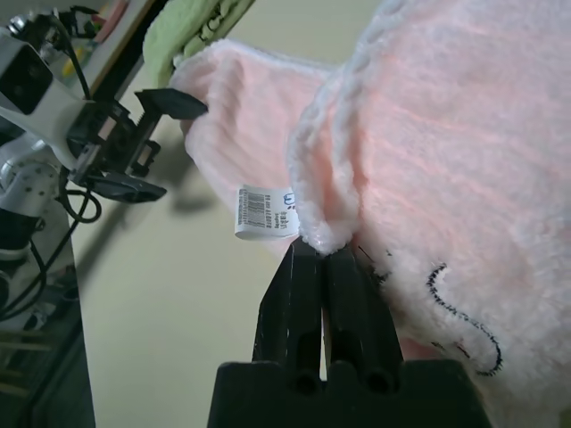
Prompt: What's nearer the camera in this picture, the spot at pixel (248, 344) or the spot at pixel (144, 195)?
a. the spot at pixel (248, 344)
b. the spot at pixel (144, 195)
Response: a

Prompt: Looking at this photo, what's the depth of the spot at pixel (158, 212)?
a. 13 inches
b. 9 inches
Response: a

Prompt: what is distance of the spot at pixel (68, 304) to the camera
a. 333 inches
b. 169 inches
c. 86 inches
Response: c

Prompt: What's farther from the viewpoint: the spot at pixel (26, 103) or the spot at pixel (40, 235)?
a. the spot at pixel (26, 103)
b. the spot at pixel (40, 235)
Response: b

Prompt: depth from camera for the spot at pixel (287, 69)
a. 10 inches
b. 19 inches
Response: a

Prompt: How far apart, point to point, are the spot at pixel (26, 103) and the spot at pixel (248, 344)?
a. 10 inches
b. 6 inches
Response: a

